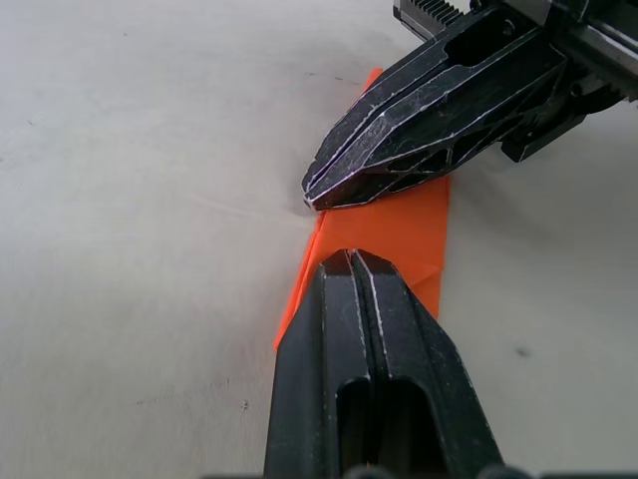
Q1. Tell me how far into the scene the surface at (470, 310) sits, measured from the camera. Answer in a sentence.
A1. From the lens, the surface at (470, 310) is about 11.1 cm away.

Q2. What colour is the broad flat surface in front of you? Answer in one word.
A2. Grey

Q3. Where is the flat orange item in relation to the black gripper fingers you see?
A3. Underneath them

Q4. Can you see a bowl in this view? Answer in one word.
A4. No

